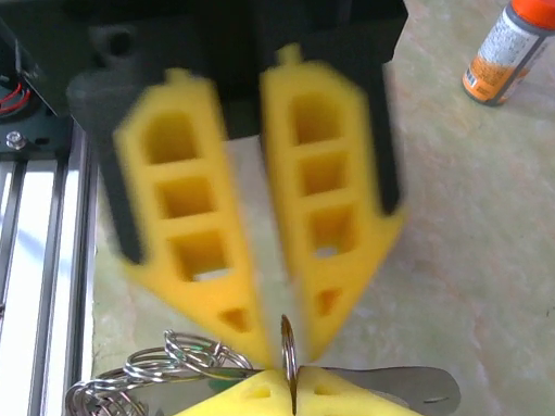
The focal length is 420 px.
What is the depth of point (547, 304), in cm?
32.7
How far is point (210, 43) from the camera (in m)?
0.102
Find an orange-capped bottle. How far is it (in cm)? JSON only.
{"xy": [544, 3], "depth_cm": 34.6}
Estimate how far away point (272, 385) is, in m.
0.082
